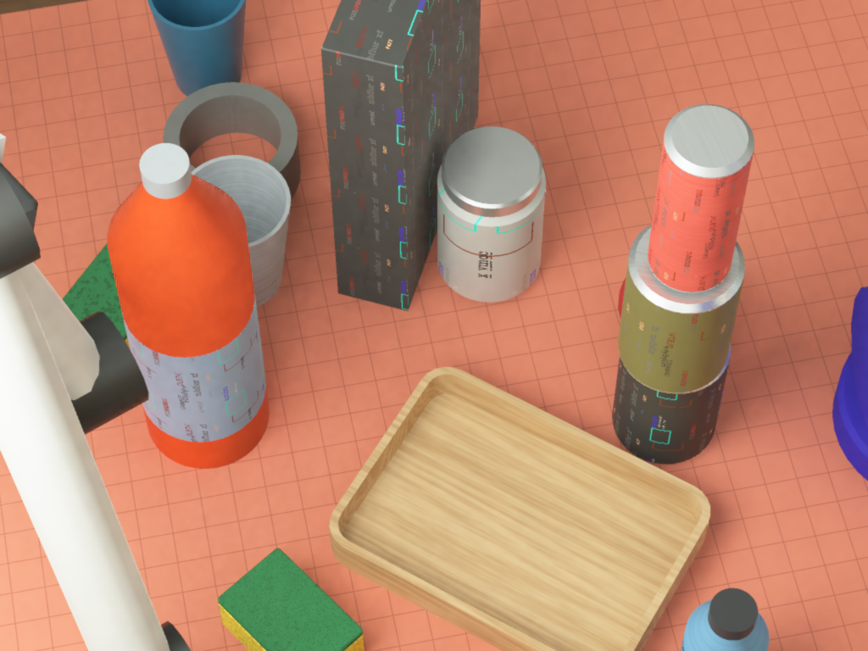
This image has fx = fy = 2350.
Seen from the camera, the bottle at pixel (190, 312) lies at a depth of 1.48 m.
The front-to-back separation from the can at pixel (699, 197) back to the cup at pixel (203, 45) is 0.37 m.
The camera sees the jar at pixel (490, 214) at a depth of 1.63 m.
